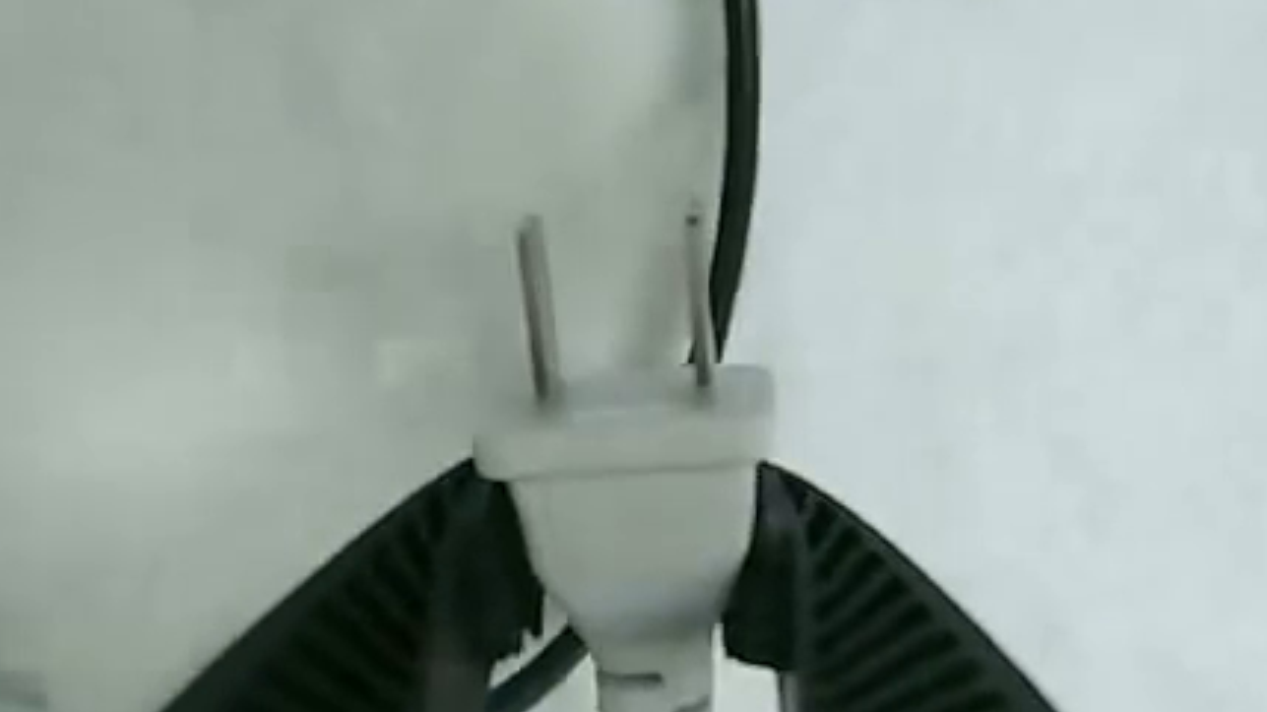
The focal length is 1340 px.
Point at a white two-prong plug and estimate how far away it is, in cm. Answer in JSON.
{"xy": [633, 471], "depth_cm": 11.4}
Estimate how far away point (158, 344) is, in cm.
13.9
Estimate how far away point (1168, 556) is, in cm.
14.6
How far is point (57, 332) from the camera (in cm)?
13.9
